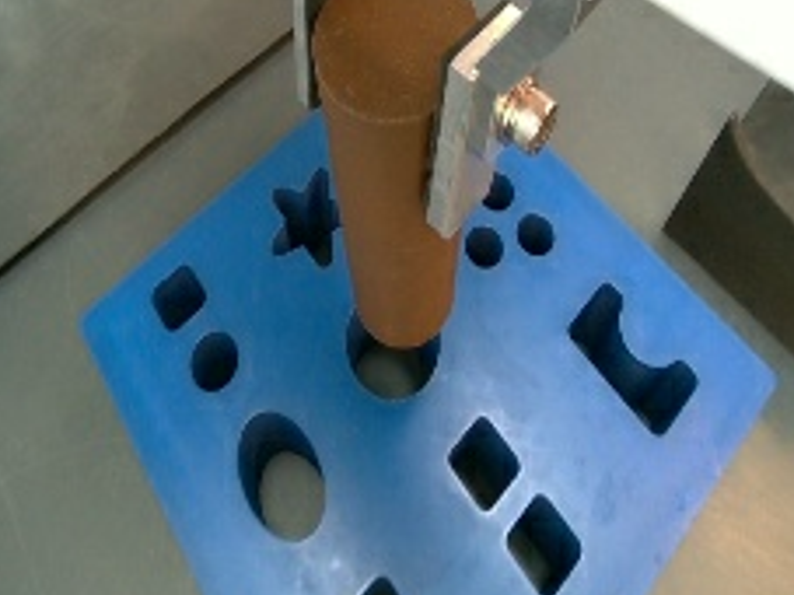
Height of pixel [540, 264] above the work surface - 0.050 meters
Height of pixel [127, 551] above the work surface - 0.000 meters
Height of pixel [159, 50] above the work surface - 0.034 meters
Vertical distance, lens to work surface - 0.284 meters
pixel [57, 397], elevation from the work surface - 0.000 meters
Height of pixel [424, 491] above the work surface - 0.050 meters
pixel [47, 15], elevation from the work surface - 0.067 meters
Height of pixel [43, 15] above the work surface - 0.068 meters
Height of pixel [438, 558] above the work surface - 0.050 meters
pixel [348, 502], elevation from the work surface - 0.050 meters
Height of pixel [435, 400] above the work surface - 0.050 meters
